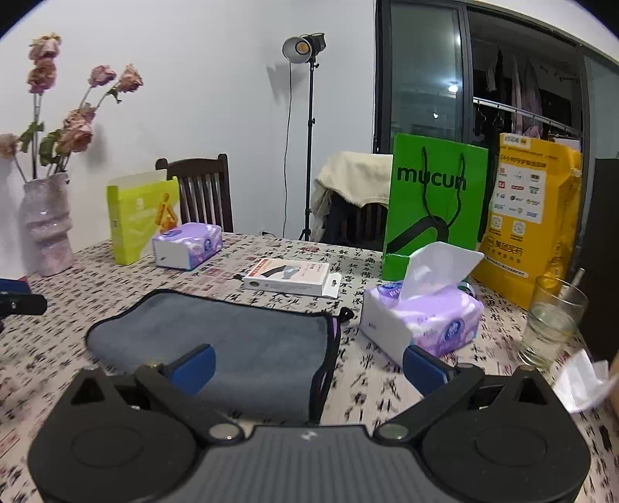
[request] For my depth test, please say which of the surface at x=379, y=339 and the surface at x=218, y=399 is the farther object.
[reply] the surface at x=379, y=339
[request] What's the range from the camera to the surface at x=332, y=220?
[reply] ~135.0 centimetres
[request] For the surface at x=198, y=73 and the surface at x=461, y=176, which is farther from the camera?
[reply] the surface at x=198, y=73
